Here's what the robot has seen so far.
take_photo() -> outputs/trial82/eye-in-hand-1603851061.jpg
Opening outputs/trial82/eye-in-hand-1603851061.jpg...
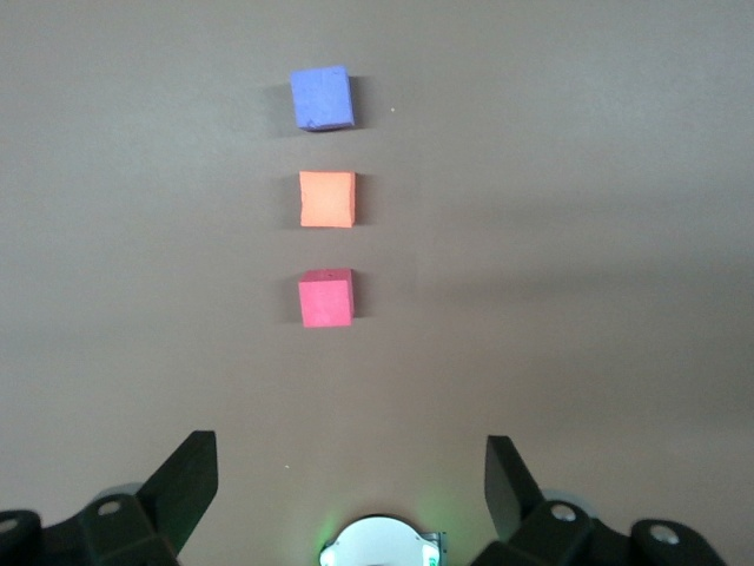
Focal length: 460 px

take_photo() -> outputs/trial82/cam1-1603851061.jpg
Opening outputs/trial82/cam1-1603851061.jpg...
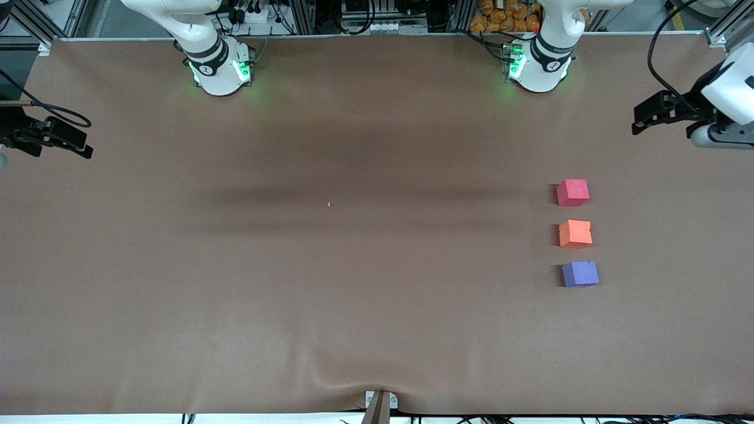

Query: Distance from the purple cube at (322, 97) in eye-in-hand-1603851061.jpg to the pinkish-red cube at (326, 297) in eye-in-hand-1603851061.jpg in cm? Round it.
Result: 23cm.
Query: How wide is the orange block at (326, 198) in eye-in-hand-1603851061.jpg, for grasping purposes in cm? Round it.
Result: 6cm.
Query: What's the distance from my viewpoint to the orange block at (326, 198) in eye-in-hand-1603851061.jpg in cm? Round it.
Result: 53cm.
